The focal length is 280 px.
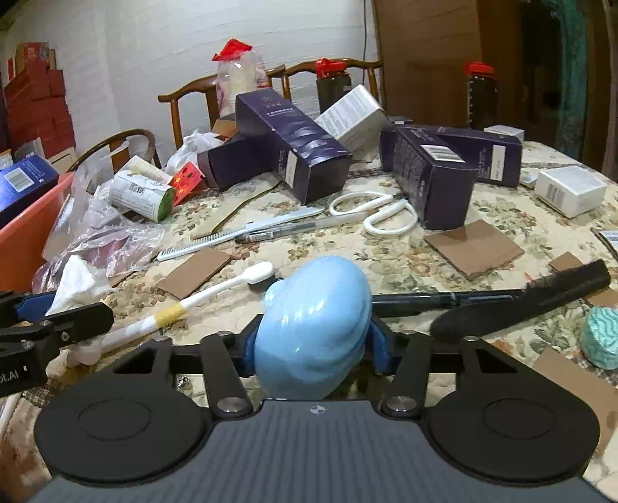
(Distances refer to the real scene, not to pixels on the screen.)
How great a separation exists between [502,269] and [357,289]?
5.60 inches

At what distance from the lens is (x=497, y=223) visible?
23.7cm

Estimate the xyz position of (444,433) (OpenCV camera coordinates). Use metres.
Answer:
(0.024, 0.035, 0.044)

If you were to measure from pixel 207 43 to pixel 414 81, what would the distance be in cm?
96.3

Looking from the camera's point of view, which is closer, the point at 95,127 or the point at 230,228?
the point at 230,228

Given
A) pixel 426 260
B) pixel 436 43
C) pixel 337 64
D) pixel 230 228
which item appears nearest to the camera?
pixel 426 260

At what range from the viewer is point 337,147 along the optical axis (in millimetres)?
295

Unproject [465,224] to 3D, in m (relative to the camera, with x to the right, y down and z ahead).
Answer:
(0.135, -0.025, 0.243)

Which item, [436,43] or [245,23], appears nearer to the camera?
[436,43]

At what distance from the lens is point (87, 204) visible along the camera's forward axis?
0.787 feet

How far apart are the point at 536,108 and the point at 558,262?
841 mm

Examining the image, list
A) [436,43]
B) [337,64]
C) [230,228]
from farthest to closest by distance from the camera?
[436,43]
[337,64]
[230,228]

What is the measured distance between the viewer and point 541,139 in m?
0.743

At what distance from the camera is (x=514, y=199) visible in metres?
0.272

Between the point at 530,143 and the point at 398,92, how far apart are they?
0.871 meters

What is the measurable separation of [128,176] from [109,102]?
1397mm

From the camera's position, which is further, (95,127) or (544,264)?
(95,127)

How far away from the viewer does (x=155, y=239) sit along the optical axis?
27.4cm

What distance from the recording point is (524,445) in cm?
3.5

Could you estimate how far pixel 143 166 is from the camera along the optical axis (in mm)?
356

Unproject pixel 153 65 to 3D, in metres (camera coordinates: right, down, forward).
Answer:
(-0.818, -0.923, 1.049)

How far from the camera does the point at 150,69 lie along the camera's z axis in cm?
105.6

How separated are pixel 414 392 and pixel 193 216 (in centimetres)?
33.4
